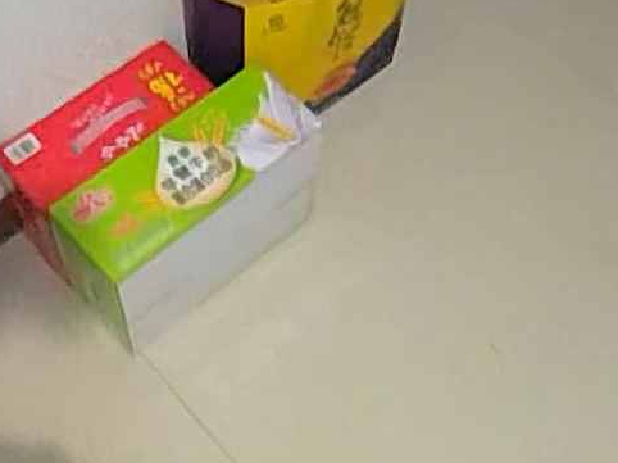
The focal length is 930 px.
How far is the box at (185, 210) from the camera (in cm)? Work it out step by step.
Edges: (78, 293), (312, 112)
Real size ≈ 38.0 cm
Apparent size = √((312 - 78)² + (293 - 112)²) = 296 px
Distance from the camera = focal length · real size / apparent size = 930 · 38.0 / 296 = 119.4 cm
